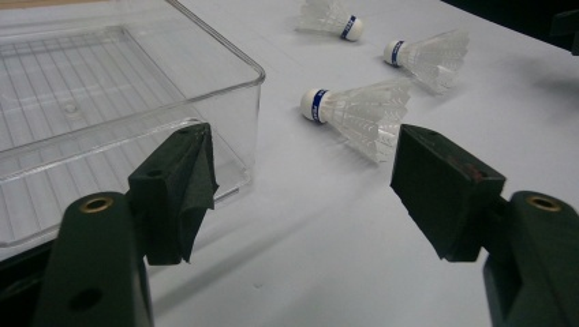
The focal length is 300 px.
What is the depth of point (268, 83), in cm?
27.7
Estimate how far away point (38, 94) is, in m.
0.22
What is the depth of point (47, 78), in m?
0.24
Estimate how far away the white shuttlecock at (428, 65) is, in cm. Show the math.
True span ≈ 5.3 cm
Endpoints: (424, 40), (434, 92)
Span in the image = √((434 - 424)² + (92 - 40)²) = 53 px
Distance from the camera = focal length × true span / span in the image = 300 × 5.3 / 53 = 30.0 cm
